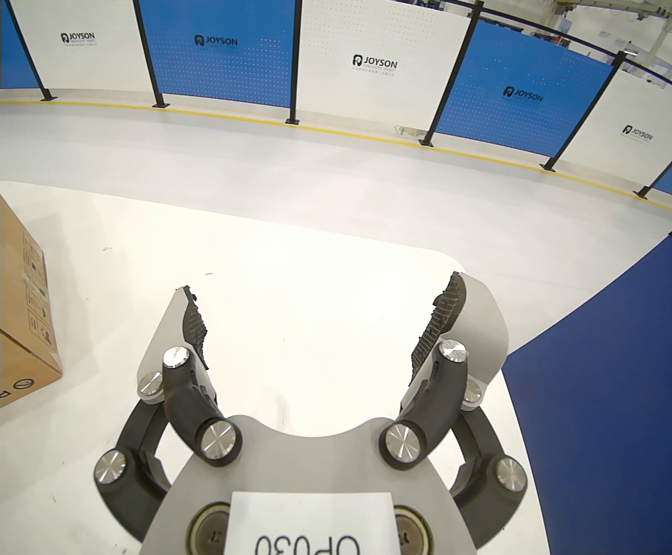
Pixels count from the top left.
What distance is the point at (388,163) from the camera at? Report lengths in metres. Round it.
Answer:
Along the camera's viewing axis, the point at (388,163) is 2.10 metres out.
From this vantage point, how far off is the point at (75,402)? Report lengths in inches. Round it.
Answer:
Looking through the camera, the point at (75,402) is about 10 inches away.
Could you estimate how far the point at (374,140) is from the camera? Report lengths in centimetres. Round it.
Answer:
From the viewpoint of this photo, the point at (374,140) is 239 centimetres away.
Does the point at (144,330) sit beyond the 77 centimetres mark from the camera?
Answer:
No.
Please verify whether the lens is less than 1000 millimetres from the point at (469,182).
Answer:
No.
